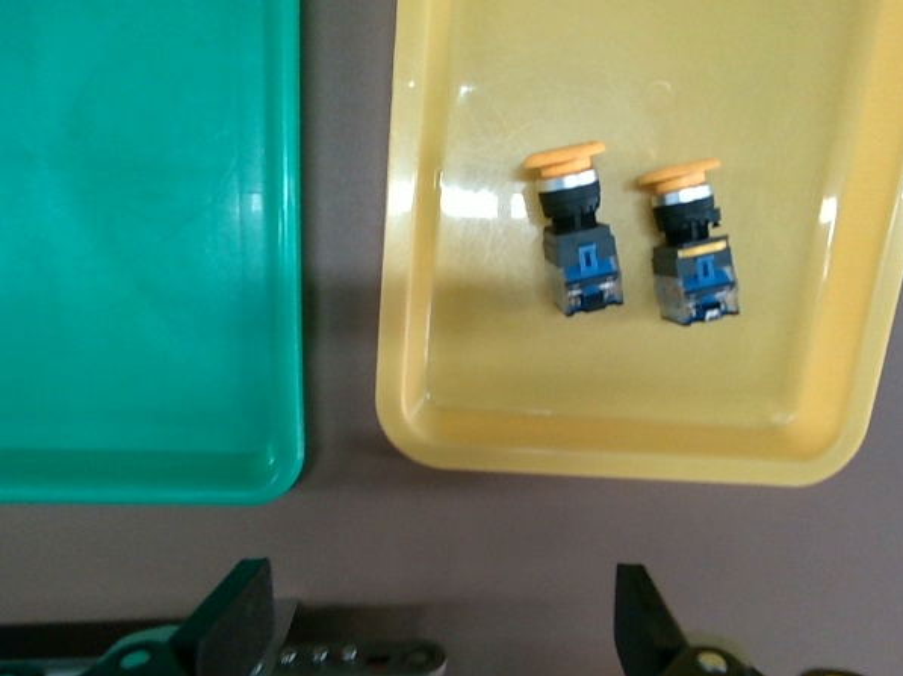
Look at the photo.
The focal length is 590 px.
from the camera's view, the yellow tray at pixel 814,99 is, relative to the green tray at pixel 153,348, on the right.
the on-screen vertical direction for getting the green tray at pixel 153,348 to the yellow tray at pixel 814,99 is up
